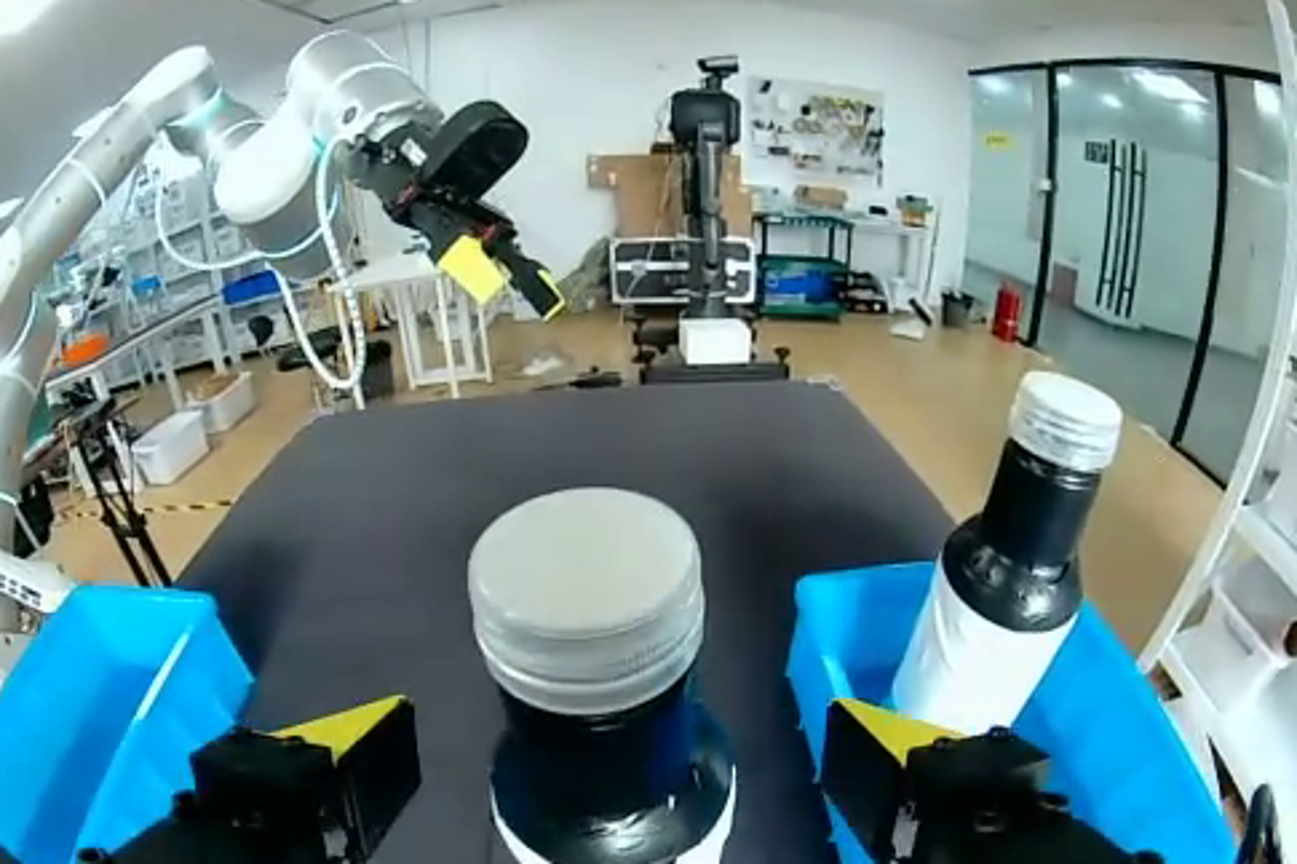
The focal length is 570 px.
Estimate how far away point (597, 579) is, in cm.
8.7
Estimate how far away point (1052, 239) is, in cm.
293.1
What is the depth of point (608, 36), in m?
3.014
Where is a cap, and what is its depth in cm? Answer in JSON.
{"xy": [584, 579], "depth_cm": 8.8}
